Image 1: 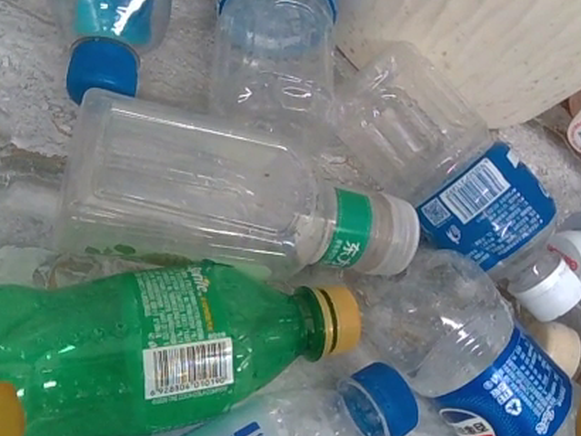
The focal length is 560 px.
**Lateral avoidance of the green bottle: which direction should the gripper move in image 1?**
right

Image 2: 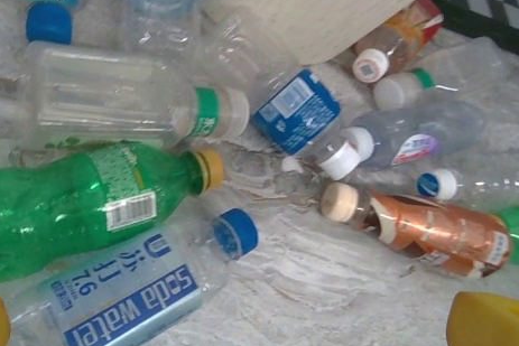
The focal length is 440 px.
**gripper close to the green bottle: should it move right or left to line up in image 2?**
left

